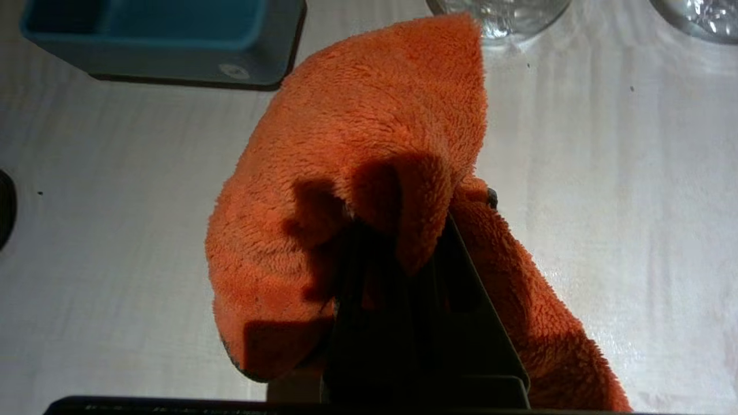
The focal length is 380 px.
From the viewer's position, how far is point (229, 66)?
6.30 inches

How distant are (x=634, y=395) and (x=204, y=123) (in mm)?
205

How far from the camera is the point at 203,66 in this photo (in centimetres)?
16.2

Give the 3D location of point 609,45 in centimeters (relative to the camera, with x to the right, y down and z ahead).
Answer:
(9.9, -7.0, 15.5)

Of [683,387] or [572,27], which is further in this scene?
[572,27]

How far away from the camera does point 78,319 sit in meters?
0.166

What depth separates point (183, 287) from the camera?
0.528 feet

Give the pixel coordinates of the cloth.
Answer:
(369, 150)

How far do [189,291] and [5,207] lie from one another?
0.114 meters

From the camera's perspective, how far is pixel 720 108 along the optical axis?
5.62 inches

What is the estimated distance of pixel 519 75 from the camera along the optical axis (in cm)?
15.8

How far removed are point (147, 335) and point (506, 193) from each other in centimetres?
16.1

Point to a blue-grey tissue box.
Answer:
(167,34)

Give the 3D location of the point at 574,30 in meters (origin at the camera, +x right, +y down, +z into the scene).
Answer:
(0.087, -0.078, 0.158)

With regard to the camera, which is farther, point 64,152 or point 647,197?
point 64,152

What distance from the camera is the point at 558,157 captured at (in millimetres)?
148

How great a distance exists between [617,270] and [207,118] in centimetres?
18.3

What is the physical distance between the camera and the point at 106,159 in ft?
0.594
